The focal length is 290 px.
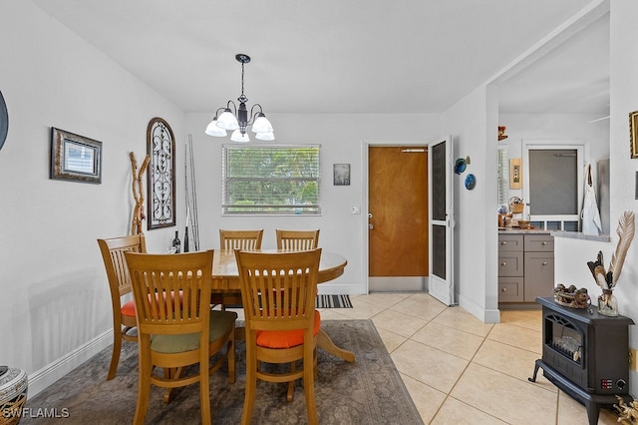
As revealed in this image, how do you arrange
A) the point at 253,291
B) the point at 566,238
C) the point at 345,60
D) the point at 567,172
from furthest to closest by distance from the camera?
the point at 567,172 → the point at 345,60 → the point at 566,238 → the point at 253,291

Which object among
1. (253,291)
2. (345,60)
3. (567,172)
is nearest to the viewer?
(253,291)

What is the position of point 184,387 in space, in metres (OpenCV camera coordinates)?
(-0.89, 1.17, 1.96)

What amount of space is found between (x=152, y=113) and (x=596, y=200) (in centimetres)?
562

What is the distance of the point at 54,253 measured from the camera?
2.02m

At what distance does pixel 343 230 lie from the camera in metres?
4.04

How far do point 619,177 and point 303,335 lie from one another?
2.04 metres

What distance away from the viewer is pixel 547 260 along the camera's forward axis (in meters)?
3.38

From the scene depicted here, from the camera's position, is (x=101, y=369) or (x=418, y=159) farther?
(x=418, y=159)

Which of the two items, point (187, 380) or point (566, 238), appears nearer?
point (187, 380)

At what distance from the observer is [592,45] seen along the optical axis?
92.8 inches

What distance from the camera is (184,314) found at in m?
1.51

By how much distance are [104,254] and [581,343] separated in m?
2.94

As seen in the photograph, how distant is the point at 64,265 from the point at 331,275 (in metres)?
1.91

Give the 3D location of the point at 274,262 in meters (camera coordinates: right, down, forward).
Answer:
(-0.22, 0.25, 1.46)

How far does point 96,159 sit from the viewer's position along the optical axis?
7.93ft

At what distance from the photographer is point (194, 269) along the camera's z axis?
147 centimetres

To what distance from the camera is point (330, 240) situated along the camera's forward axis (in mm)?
4035

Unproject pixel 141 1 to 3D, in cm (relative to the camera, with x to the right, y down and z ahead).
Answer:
(-111, -132, 183)

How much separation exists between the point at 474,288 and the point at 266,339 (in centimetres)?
258

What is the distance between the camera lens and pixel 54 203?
6.65ft

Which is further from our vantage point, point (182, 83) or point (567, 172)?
point (567, 172)

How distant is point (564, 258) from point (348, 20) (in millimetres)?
2308
